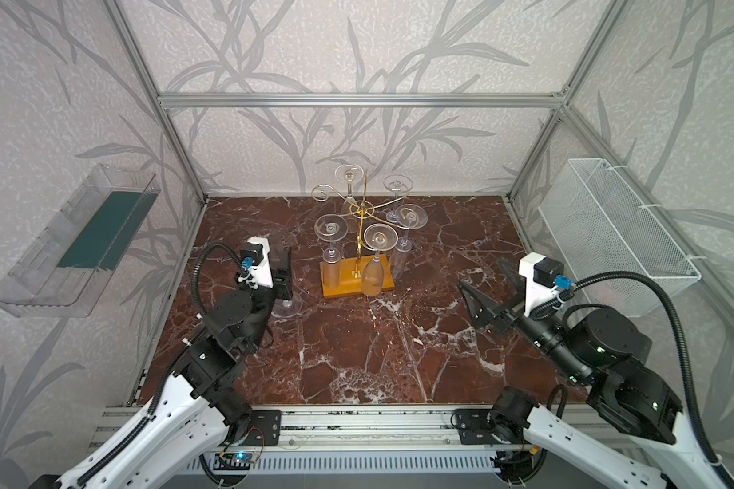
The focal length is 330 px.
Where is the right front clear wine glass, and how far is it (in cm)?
(409, 217), 72.0 cm
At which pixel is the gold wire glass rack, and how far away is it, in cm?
(362, 210), 76.0 cm
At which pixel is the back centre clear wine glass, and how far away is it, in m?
(350, 173), 0.812 m
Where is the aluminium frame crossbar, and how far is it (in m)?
(164, 100), 0.953 m
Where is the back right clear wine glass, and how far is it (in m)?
(395, 184), 0.801 m
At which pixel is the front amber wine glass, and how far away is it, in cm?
(379, 237), 68.9 cm
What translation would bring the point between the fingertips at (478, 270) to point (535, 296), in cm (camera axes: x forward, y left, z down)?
-10.2, -4.2, 2.3
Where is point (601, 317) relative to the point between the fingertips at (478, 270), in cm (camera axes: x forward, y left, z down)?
-16.8, -8.6, 3.5
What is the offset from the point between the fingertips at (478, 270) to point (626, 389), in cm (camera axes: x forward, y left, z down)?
-15.7, -12.7, 13.2
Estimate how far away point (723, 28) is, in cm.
59.4
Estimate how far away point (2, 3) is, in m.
0.551
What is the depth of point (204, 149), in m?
1.124
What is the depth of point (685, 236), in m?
0.645
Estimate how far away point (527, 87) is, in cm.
96.4
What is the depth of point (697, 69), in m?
0.633
